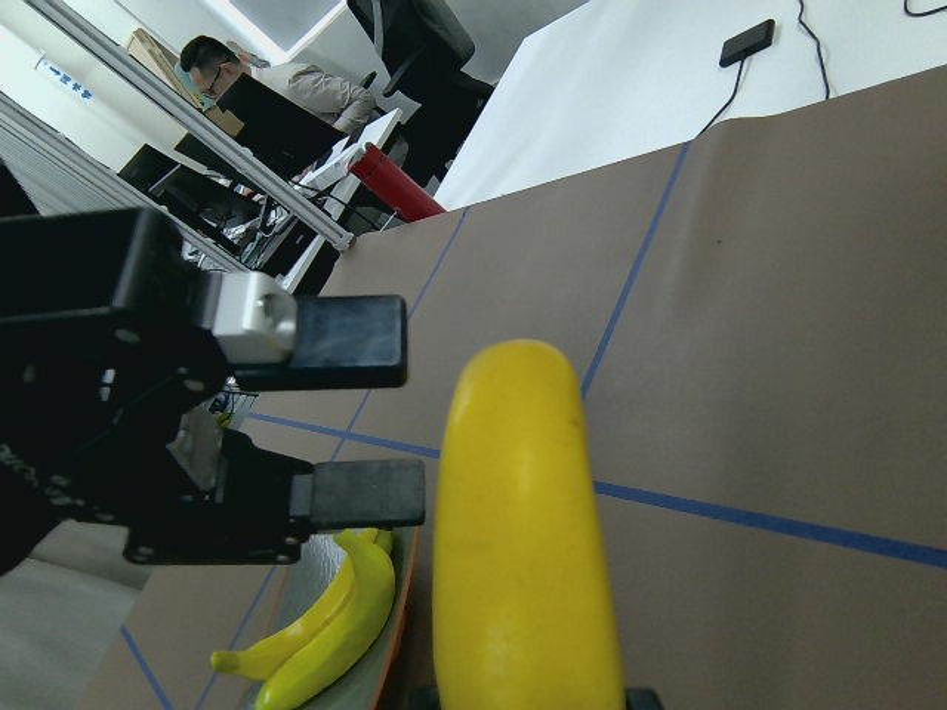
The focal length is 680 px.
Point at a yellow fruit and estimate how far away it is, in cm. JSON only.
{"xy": [524, 607], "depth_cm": 13.0}
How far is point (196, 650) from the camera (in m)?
0.901
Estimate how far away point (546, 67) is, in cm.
142.4
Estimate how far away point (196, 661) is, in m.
0.881
